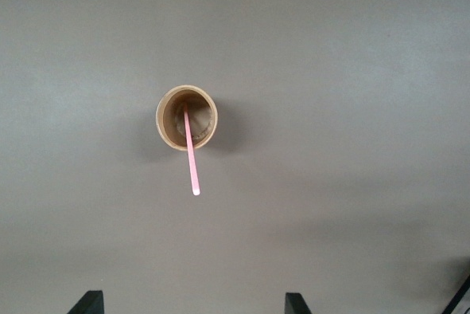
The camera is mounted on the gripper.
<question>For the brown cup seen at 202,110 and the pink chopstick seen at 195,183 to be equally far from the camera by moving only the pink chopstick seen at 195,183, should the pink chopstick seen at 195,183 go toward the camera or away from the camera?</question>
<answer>away from the camera</answer>
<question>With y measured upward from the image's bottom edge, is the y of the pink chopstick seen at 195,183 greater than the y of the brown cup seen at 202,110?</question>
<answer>no</answer>
